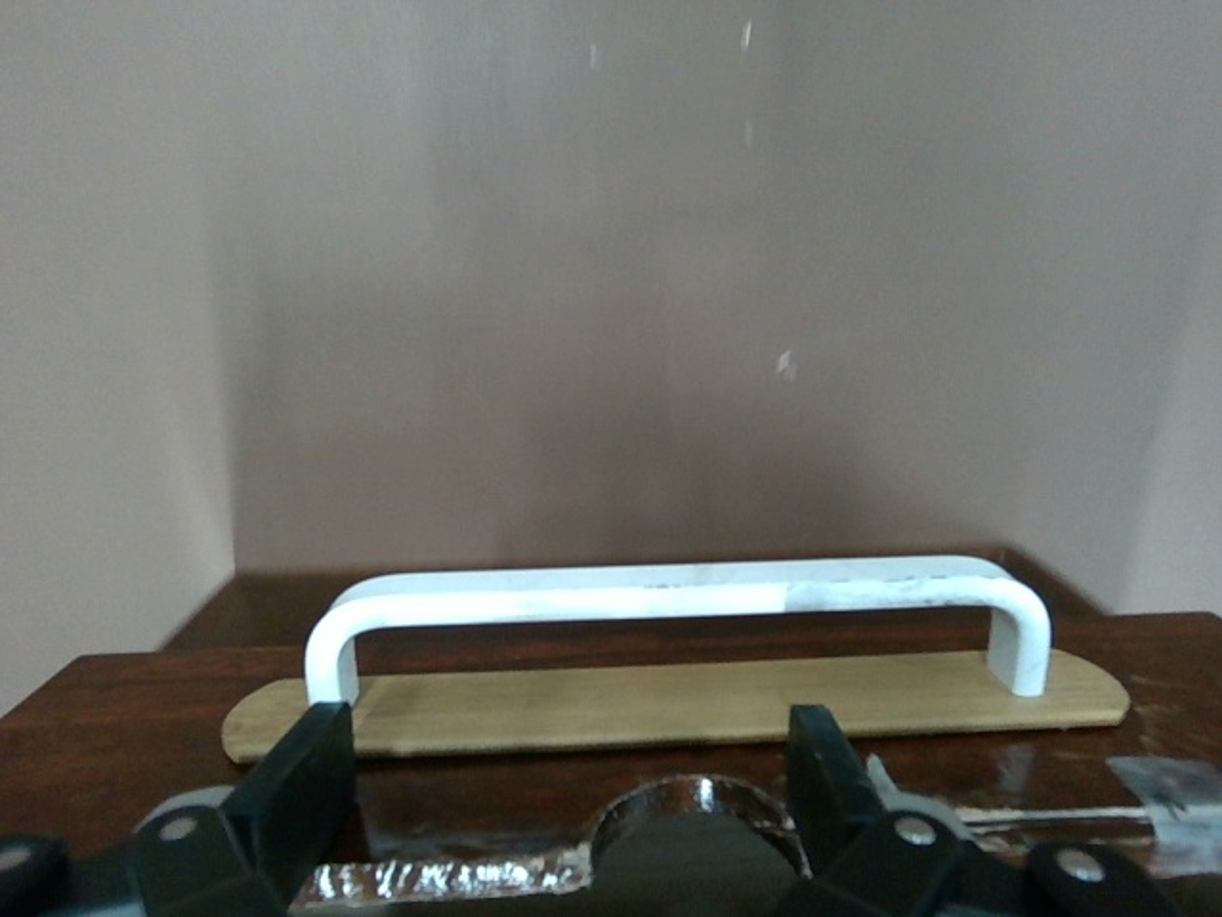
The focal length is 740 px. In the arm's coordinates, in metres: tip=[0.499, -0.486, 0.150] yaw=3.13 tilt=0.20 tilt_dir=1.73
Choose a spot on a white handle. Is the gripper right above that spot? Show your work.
White handle: at (671, 597)
Going straight down, the gripper lands at: (570, 746)
Offset right in the picture ≈ 0.023 m
Offset up in the picture ≈ 0.035 m
Picture right, in the arm's axes = (cos(yaw), sin(yaw)) = (cos(3.13), sin(3.13)) = (-1.000, 0.012)
Picture up, in the arm's axes = (-sin(yaw), cos(yaw)) = (-0.012, -1.000)
Move = offset right · picture right + offset up · picture up = 0.023 · (-1.000, 0.012) + 0.035 · (-0.012, -1.000) = (-0.023, -0.035) m
Goal = tip + move = (0.499, -0.486) + (-0.023, -0.035) = (0.476, -0.521) m
Length of the move = √((-0.023)² + (-0.035)²) = 0.042 m
Lined up (within 0.02 m)? 0.042 ≥ 0.02, so no
